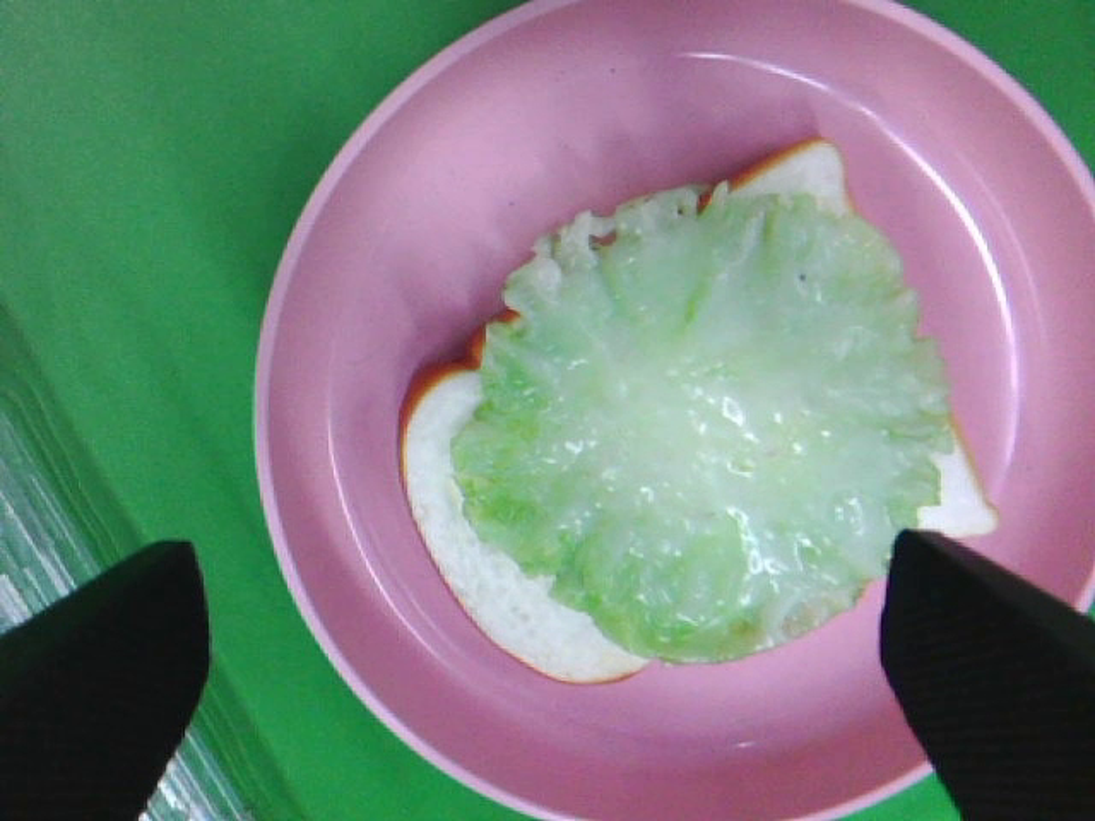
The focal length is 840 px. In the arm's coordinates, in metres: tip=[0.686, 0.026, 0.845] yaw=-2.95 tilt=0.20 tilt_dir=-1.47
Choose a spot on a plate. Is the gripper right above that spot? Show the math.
Plate: at (572, 106)
Where the gripper would land: (531, 446)
Gap right in the picture ~ 0.009 m
Gap up in the picture ~ 0.081 m
Picture right, in the arm's axes = (cos(yaw), sin(yaw)) = (cos(-2.95), sin(-2.95)) = (-0.982, -0.190)
Picture up, in the arm's axes = (-sin(yaw), cos(yaw)) = (0.190, -0.982)
Move = gap right * picture right + gap up * picture up = 0.009 * (-0.982, -0.190) + 0.081 * (0.190, -0.982) = (0.007, -0.081) m
Goal = tip + move = (0.686, 0.026) + (0.007, -0.081) = (0.693, -0.055) m
Length of the move = sqrt(0.007**2 + (-0.081)**2) = 0.081 m
Lined up (within 0.02 m)? 0.081 >= 0.02, so no
